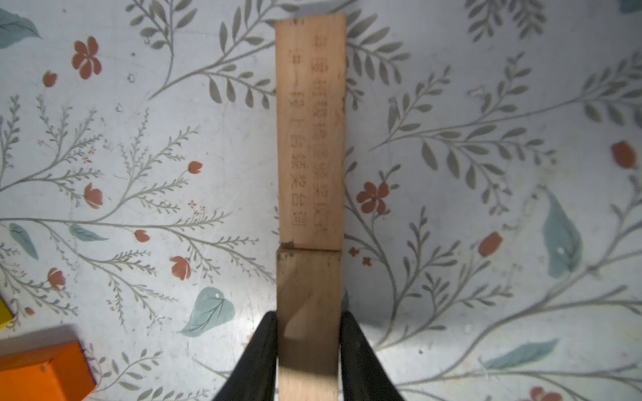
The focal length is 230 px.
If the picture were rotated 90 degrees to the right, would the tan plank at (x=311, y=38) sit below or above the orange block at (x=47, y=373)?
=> Below
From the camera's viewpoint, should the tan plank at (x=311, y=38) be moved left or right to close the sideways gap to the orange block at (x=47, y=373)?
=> Left
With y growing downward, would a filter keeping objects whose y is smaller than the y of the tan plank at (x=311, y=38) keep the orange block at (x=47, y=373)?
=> No
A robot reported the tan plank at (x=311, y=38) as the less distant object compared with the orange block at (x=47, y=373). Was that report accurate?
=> Yes
